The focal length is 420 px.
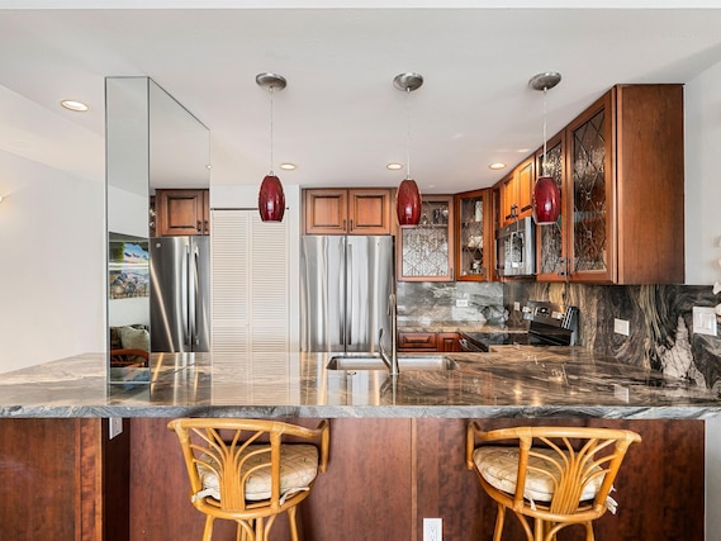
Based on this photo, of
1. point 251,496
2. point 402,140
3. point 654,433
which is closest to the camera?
point 251,496

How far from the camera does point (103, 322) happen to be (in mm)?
4014

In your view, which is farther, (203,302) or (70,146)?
(203,302)

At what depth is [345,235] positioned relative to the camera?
12.3 ft

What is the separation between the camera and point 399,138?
2.45 m

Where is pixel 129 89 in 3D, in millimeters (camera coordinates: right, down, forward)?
(-956, -753, 1769)

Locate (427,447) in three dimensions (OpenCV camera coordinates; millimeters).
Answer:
(267, 699, 1631)

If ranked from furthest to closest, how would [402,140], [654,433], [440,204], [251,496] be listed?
1. [440,204]
2. [402,140]
3. [654,433]
4. [251,496]

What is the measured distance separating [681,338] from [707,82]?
105 cm

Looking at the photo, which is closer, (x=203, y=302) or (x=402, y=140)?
(x=402, y=140)

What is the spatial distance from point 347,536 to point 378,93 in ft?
6.12

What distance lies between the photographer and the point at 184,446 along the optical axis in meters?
1.30

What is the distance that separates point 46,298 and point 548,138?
391 cm

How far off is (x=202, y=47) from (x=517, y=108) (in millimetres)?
1421

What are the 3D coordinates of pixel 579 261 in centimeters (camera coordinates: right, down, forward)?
(113, -5, 210)

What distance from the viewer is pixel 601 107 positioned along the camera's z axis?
1.87 metres

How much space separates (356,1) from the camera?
4.13 ft

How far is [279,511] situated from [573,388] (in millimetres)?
1141

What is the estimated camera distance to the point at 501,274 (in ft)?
11.5

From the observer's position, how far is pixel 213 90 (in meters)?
1.85

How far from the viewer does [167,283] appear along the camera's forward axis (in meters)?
3.48

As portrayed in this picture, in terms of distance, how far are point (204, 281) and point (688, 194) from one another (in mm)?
3257
